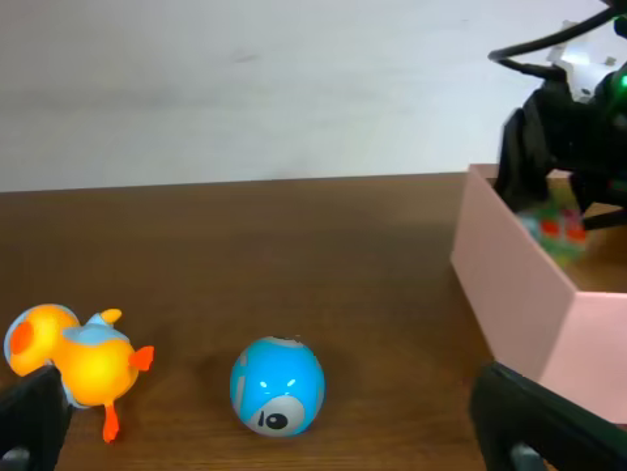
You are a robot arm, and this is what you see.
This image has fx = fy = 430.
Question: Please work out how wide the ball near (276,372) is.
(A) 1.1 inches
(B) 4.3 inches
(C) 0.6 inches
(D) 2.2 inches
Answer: (D) 2.2 inches

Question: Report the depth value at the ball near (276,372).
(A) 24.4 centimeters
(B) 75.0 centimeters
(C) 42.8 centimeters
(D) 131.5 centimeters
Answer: (A) 24.4 centimeters

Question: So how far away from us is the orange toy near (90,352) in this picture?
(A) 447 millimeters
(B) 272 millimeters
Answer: (B) 272 millimeters

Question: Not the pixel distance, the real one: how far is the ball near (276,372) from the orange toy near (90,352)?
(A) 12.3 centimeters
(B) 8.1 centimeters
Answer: (A) 12.3 centimeters

